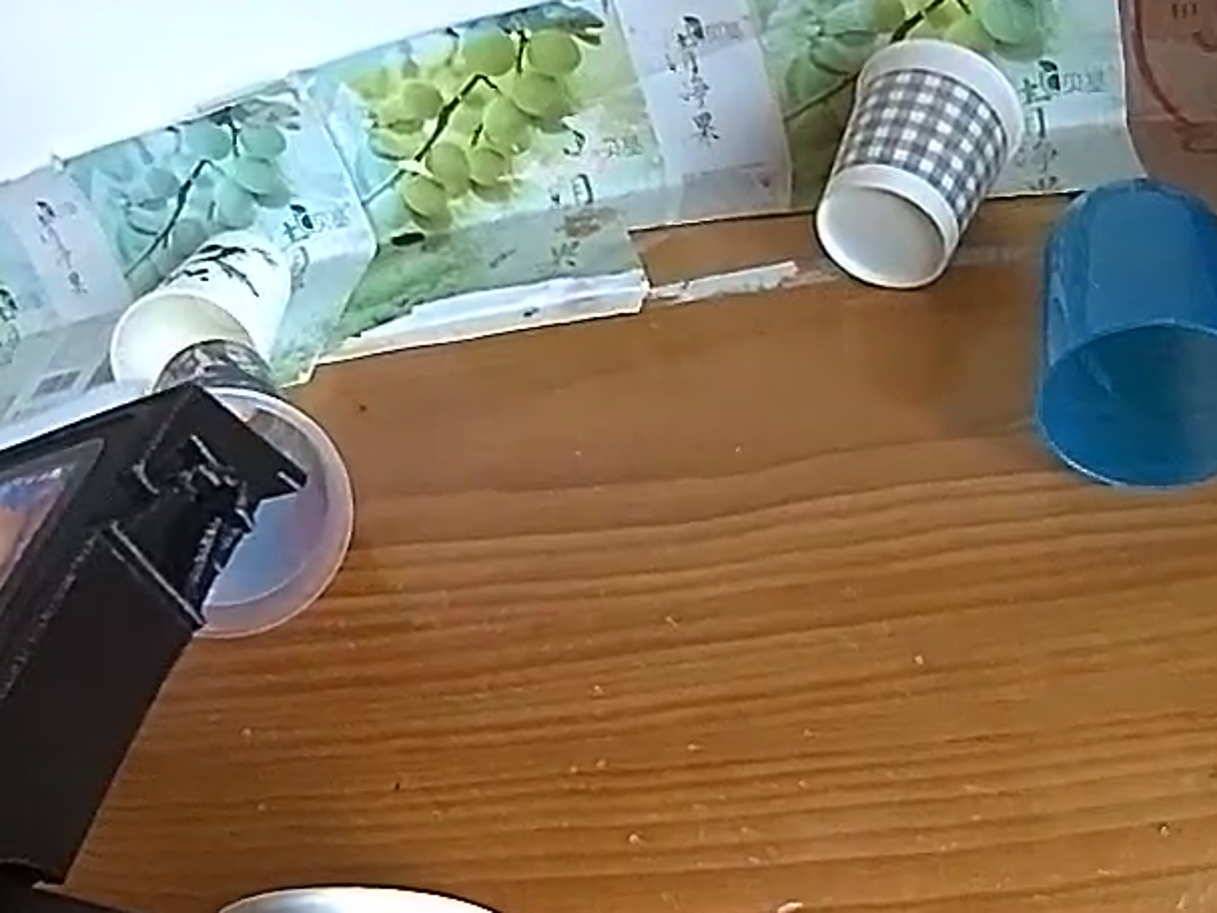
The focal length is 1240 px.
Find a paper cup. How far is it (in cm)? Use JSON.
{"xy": [933, 115], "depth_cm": 44.2}
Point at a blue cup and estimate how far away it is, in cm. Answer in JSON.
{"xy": [1157, 388], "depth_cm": 38.5}
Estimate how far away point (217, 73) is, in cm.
52.4
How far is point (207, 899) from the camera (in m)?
0.337
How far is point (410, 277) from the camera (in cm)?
55.8
